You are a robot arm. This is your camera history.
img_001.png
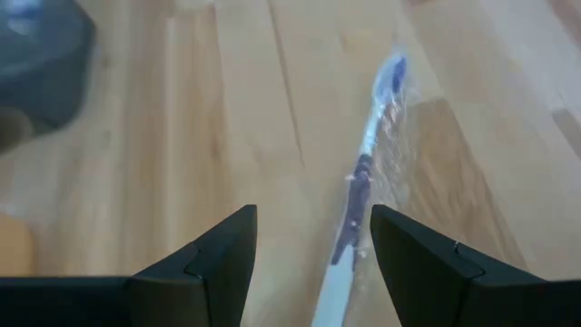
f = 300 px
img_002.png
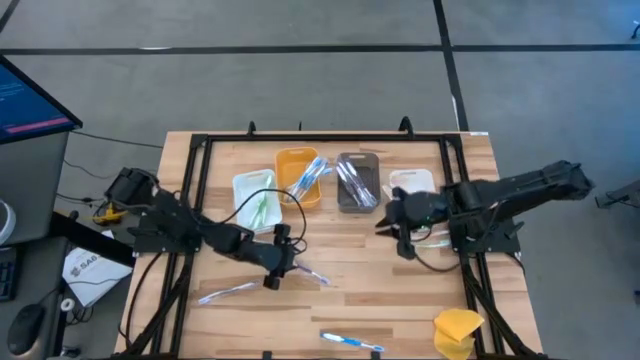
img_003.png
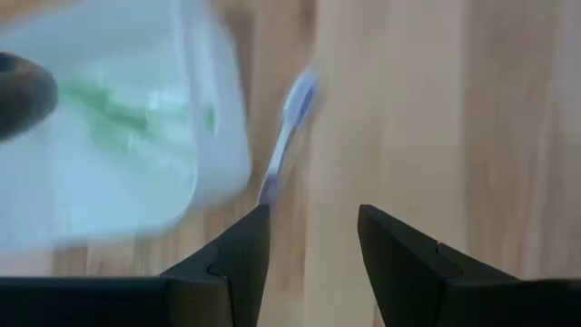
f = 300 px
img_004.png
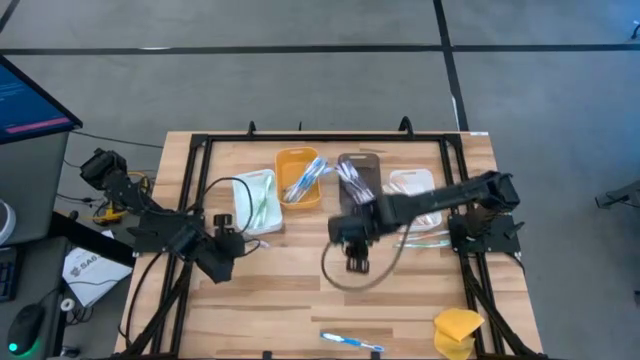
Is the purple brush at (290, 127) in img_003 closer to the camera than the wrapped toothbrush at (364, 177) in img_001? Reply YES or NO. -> NO
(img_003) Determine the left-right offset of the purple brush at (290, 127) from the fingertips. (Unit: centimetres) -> 1.2 to the left
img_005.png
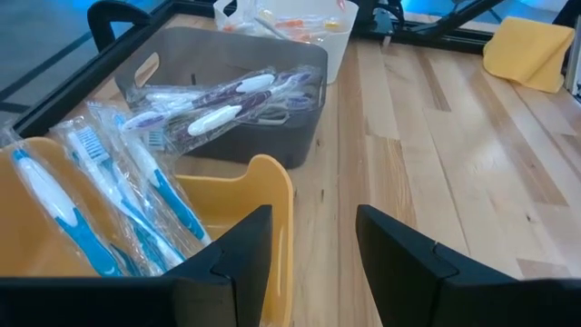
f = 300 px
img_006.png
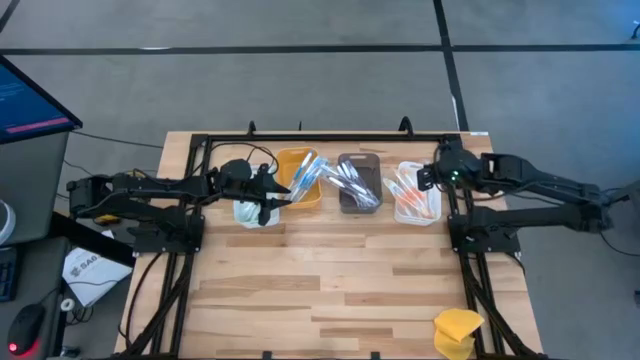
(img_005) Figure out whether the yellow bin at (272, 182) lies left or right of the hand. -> left
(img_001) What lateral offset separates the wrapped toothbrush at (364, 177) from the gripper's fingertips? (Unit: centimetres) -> 2.9 to the right
